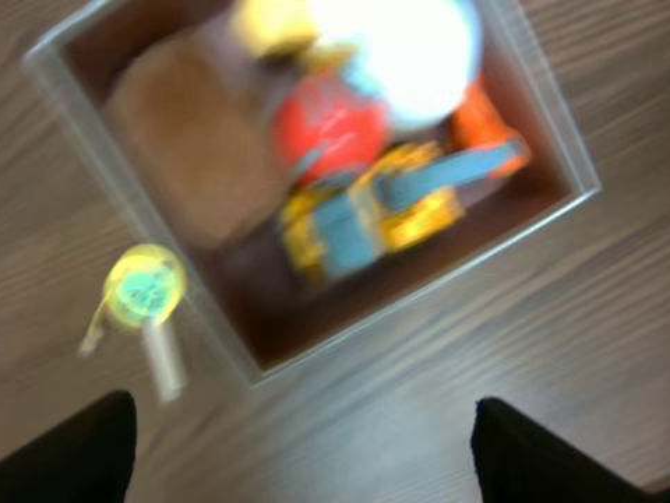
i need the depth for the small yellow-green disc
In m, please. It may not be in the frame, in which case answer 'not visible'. 0.301 m or so.
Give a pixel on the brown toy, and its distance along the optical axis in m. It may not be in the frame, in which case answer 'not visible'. (194, 140), 0.214 m
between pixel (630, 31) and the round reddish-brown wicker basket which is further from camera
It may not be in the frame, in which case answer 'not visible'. not visible
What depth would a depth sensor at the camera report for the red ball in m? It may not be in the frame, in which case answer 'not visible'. Estimated at 0.216 m.
